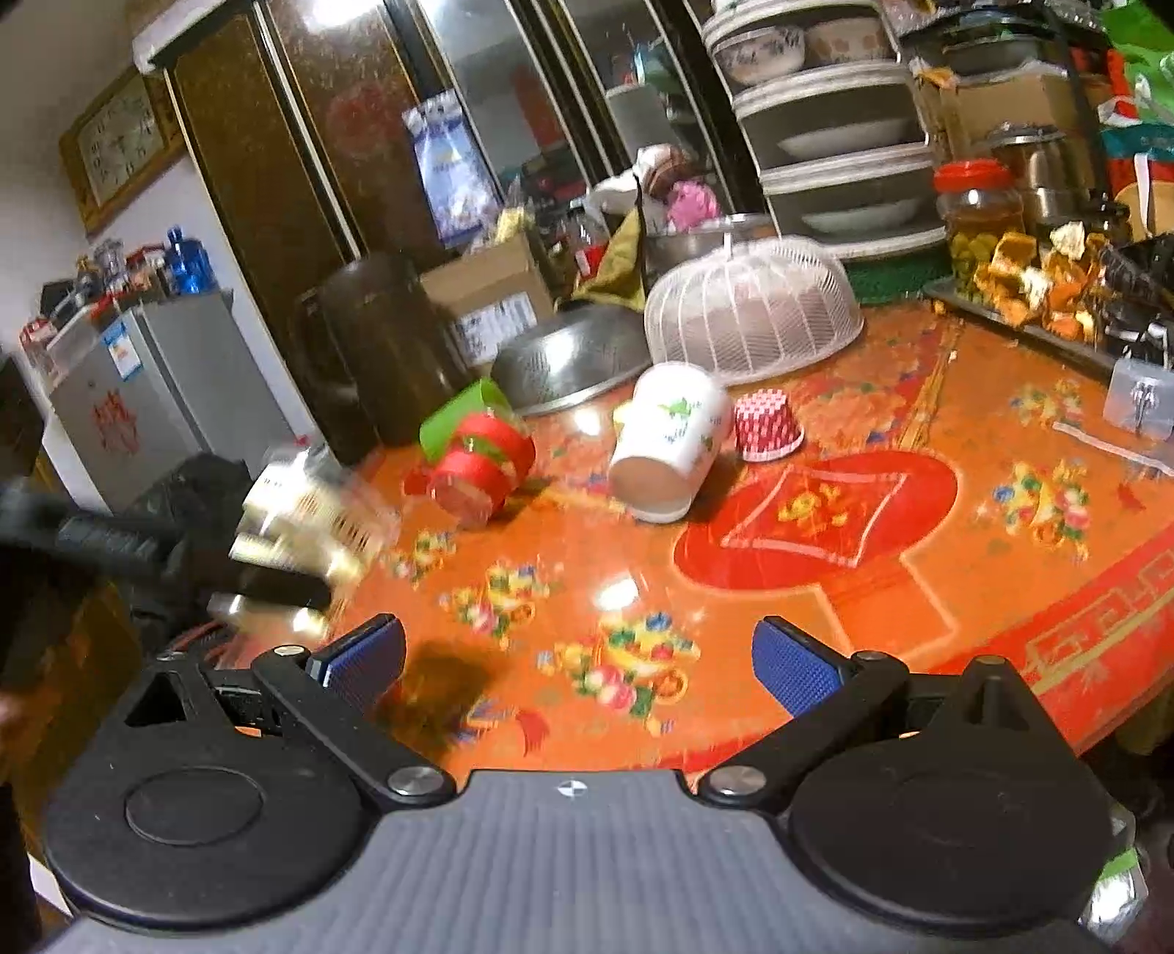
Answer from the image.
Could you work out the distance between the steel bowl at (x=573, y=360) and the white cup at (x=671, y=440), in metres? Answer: About 0.330 m.
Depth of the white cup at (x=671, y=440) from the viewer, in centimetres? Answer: About 30.2 cm.
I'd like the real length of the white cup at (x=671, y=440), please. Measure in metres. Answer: About 0.101 m.
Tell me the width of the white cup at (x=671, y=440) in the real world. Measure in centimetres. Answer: About 6.1 cm.
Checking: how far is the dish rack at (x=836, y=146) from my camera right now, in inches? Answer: About 18.5 in.
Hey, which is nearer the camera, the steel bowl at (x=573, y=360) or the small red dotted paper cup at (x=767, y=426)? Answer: The small red dotted paper cup.
